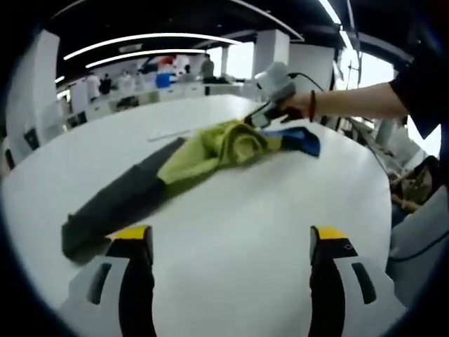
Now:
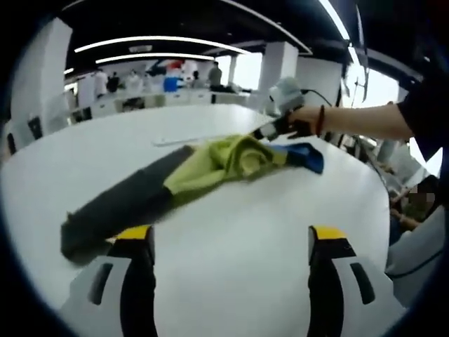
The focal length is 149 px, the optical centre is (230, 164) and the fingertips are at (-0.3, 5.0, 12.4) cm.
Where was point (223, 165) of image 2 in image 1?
[217, 152]
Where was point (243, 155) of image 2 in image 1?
[237, 141]
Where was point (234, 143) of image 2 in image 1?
[227, 130]
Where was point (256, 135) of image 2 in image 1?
[248, 121]
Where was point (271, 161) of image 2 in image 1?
[265, 147]
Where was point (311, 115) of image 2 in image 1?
[304, 101]
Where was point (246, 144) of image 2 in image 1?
[239, 131]
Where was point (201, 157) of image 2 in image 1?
[194, 146]
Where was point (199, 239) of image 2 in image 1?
[195, 228]
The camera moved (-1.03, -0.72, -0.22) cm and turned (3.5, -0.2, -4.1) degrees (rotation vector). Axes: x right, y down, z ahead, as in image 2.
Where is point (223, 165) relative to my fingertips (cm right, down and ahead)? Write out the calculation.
Match in image 1: (217, 152)
Lens distortion: small
With the camera's turn undone = (217, 152) rotated by (-3.5, 0.2, 4.1) degrees = (218, 160)
Parallax in x = 218 − 223 = -5 px, too small to triangulate
Depth ≈ 28.8 cm
Right of the camera = (x − centre x) × depth / focal length = (223 − 230) × 28.8 / 149 = -1.4 cm
Down from the camera = (y − centre y) × depth / focal length = (165 − 164) × 28.8 / 149 = 0.2 cm
From the fingertips = (right, down, depth) − fingertips = (-1.4, 0.2, 28.8) − (-0.3, 5.0, 12.4) = (-1.1, -4.8, 16.4) cm
Between the fingers? no
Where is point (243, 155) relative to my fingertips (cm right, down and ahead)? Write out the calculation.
Match in image 1: (237, 141)
Lens distortion: small
With the camera's turn undone = (237, 141) rotated by (-3.5, 0.2, 4.1) degrees = (239, 151)
Parallax in x = 239 − 243 = -4 px, too small to triangulate
Depth ≈ 28.2 cm
Right of the camera = (x − centre x) × depth / focal length = (243 − 230) × 28.2 / 149 = 2.5 cm
Down from the camera = (y − centre y) × depth / focal length = (155 − 164) × 28.2 / 149 = -1.7 cm
From the fingertips = (right, down, depth) − fingertips = (2.5, -1.7, 28.2) − (-0.3, 5.0, 12.4) = (2.8, -6.7, 15.8) cm
Between the fingers? no
